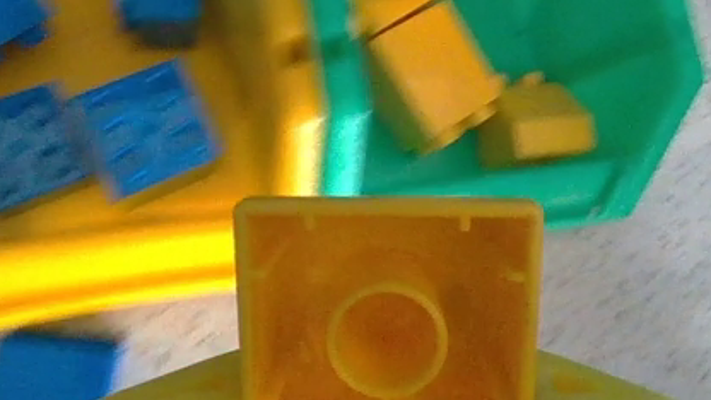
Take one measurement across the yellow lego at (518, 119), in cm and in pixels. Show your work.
Physical size ≈ 3.7 cm
Edges: (481, 126), (584, 109)
Size in pixels = √((584 − 481)² + (126 − 109)²) = 104 px
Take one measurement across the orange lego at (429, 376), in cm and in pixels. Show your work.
Physical size ≈ 3.2 cm
Edges: (243, 376), (534, 376)
Size in pixels = 534 − 243 = 291 px
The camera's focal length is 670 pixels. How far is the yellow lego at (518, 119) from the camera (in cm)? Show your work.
Depth = focal length × physical size / size in pixels = 670 × 3.7 / 104 = 23.8 cm
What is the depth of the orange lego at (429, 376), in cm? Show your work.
Depth = focal length × physical size / size in pixels = 670 × 3.2 / 291 = 7.4 cm
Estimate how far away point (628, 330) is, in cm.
26.8
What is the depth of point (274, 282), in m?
0.074
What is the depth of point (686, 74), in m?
0.202
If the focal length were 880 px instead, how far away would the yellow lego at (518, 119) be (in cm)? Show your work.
Depth = focal length × physical size / size in pixels = 880 × 3.7 / 104 = 31.3 cm
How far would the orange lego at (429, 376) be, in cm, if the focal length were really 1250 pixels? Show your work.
Depth = focal length × physical size / size in pixels = 1250 × 3.2 / 291 = 13.7 cm
